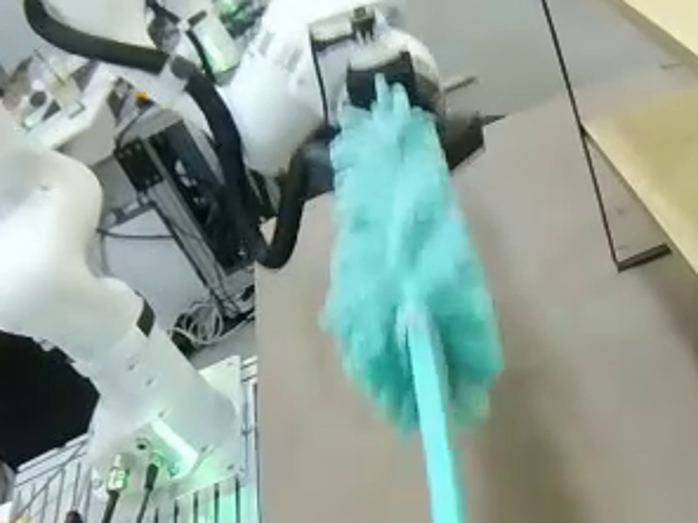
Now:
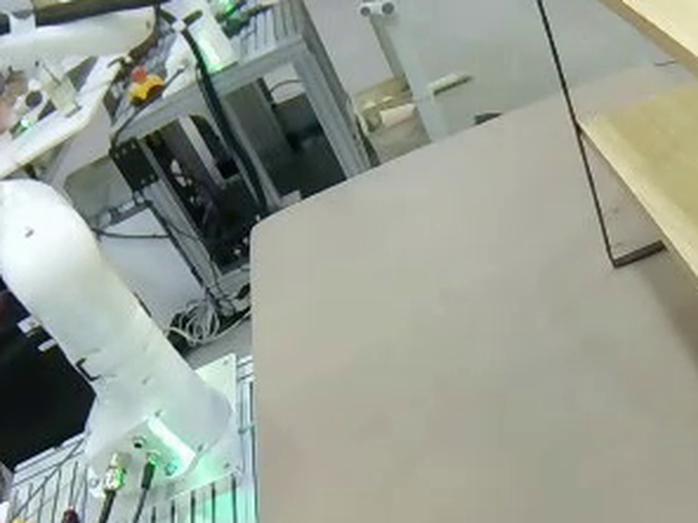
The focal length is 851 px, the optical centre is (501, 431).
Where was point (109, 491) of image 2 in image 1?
[113, 491]
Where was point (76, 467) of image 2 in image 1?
[80, 468]
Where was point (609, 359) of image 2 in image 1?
[613, 361]
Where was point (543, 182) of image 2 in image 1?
[547, 184]
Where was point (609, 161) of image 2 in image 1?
[613, 163]
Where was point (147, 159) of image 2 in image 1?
[151, 159]
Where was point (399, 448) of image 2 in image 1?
[402, 450]
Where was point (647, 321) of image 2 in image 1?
[651, 324]
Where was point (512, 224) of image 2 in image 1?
[516, 226]
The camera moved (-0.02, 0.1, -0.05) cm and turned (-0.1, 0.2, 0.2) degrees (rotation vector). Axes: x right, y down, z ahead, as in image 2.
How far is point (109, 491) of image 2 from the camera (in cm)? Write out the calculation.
Match in image 1: (113, 491)
Lens distortion: too large to triangulate
Depth ≈ 97.3 cm
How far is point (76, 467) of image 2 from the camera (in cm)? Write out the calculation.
Match in image 1: (80, 468)
Lens distortion: too large to triangulate
Depth ≈ 112.2 cm
